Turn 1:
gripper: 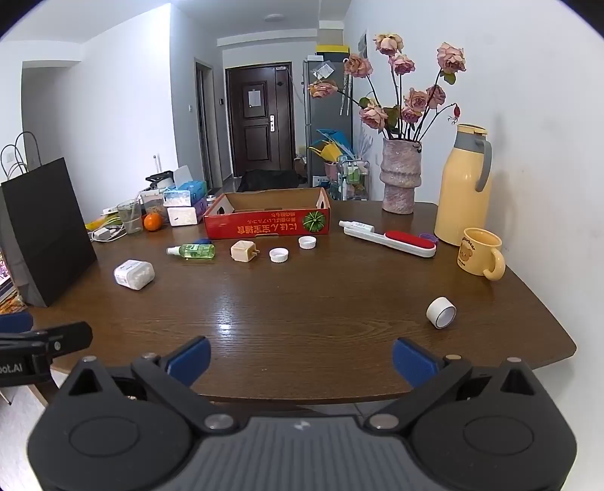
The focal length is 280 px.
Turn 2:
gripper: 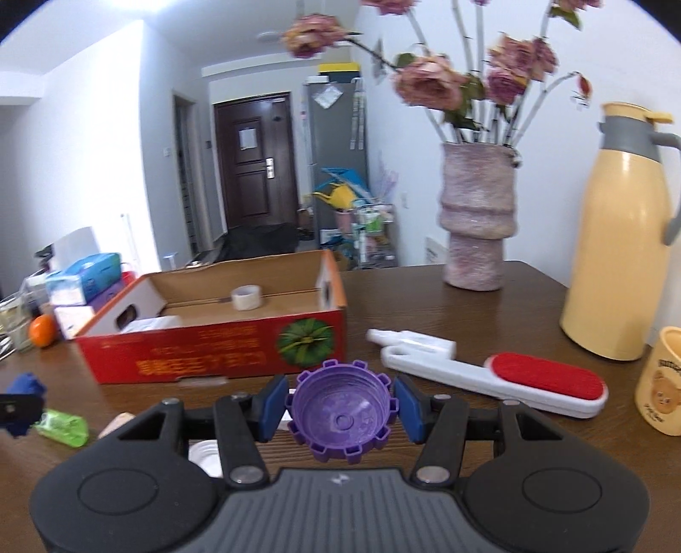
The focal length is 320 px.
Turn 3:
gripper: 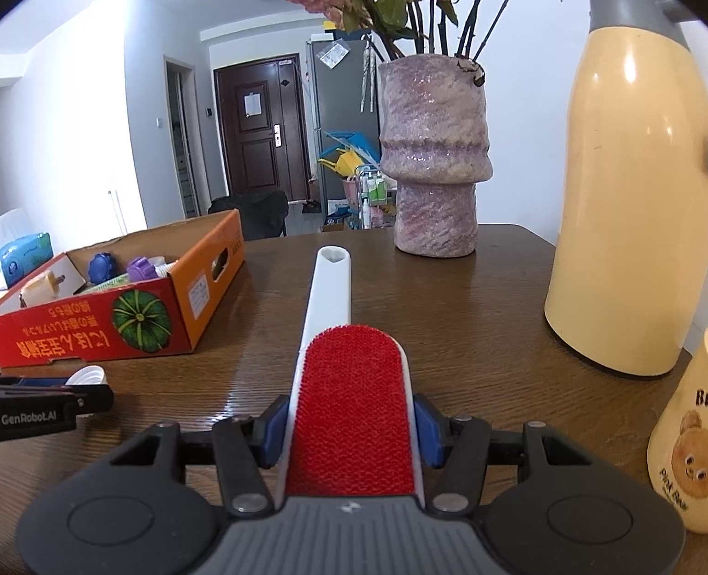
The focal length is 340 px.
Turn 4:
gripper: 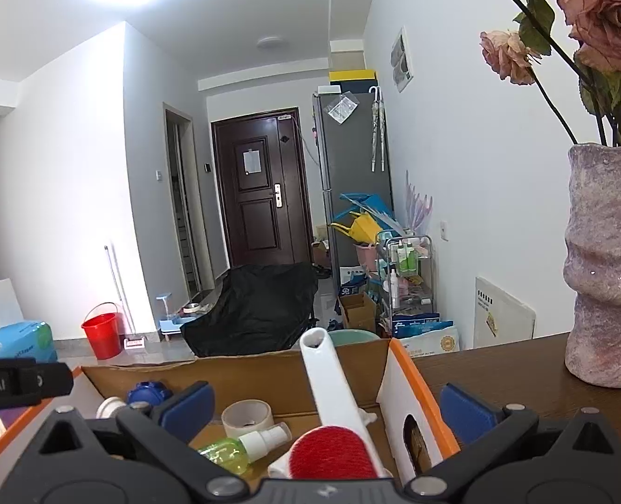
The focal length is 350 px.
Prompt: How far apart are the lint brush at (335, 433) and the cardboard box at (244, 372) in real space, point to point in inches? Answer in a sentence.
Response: The direct distance between the lint brush at (335, 433) and the cardboard box at (244, 372) works out to 5.2 inches.

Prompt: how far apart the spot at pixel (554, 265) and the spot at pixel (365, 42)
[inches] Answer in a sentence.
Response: Going straight from the spot at pixel (554, 265) to the spot at pixel (365, 42) covers 122.1 inches.

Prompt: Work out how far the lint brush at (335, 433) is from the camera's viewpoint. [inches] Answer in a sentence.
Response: In camera coordinates, the lint brush at (335, 433) has a depth of 7.3 inches.

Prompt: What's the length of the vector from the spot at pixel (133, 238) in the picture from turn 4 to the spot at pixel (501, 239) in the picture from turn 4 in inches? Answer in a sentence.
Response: The distance separating the spot at pixel (133, 238) in the picture from turn 4 and the spot at pixel (501, 239) in the picture from turn 4 is roughly 94.8 inches.

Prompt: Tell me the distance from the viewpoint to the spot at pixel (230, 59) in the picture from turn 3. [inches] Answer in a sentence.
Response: From where the picture was taken, the spot at pixel (230, 59) in the picture from turn 3 is about 142.7 inches away.

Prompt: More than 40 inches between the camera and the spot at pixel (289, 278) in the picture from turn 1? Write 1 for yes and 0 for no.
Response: 0

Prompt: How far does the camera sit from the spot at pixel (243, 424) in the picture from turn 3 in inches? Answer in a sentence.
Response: The z-distance from the camera to the spot at pixel (243, 424) in the picture from turn 3 is 3.6 inches.

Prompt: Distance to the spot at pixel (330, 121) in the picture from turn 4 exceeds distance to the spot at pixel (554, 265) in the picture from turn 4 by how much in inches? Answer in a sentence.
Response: Subtracting the depth of the spot at pixel (554, 265) in the picture from turn 4 from that of the spot at pixel (330, 121) in the picture from turn 4 gives 77.7 inches.

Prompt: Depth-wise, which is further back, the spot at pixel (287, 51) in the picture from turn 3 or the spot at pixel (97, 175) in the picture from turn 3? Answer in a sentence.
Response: Checking the spot at pixel (287, 51) in the picture from turn 3 against the spot at pixel (97, 175) in the picture from turn 3, the farther from the camera turns out to be the spot at pixel (287, 51) in the picture from turn 3.

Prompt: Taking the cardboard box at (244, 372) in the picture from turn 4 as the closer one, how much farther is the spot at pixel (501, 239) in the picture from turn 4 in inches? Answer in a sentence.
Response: The distance from the camera to the spot at pixel (501, 239) in the picture from turn 4 minus the distance to the cardboard box at (244, 372) in the picture from turn 4 comes out to 28.8 inches.

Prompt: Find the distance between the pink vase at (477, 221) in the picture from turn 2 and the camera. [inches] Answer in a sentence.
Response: The estimated depth of the pink vase at (477, 221) in the picture from turn 2 from the camera is 17.1 inches.

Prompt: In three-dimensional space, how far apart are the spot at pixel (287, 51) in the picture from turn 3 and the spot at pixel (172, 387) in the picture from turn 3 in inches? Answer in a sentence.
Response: Between the spot at pixel (287, 51) in the picture from turn 3 and the spot at pixel (172, 387) in the picture from turn 3, the distance is 187.7 inches.

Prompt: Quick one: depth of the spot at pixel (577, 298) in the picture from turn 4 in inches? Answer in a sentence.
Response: Measured from the camera, the spot at pixel (577, 298) in the picture from turn 4 is 11.4 inches away.

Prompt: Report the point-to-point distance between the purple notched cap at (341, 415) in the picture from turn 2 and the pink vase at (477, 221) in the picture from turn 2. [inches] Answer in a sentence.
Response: The segment joining the purple notched cap at (341, 415) in the picture from turn 2 and the pink vase at (477, 221) in the picture from turn 2 has a length of 15.8 inches.

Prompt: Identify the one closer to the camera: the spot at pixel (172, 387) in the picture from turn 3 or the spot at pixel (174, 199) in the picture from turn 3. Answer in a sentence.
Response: Between the spot at pixel (172, 387) in the picture from turn 3 and the spot at pixel (174, 199) in the picture from turn 3, the lens is nearest to the spot at pixel (172, 387) in the picture from turn 3.

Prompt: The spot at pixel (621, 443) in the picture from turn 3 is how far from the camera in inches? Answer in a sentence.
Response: The range from the camera to the spot at pixel (621, 443) in the picture from turn 3 is 5.5 inches.

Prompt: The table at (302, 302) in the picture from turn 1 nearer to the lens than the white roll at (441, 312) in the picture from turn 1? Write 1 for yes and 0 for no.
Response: 0

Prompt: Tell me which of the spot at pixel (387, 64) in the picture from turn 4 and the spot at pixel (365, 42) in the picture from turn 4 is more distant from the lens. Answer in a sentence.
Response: Of the spot at pixel (387, 64) in the picture from turn 4 and the spot at pixel (365, 42) in the picture from turn 4, the one farther from the camera is the spot at pixel (365, 42) in the picture from turn 4.

